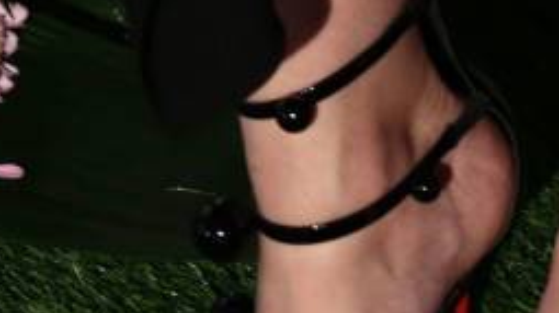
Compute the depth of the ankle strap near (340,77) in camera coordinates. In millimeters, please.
1133 millimeters
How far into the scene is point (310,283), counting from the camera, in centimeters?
117.1 centimeters
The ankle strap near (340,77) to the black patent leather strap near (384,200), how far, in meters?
0.061 meters
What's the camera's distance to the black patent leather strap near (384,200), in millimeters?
1171 millimeters
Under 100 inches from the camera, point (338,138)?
yes
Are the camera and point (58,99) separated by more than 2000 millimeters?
no
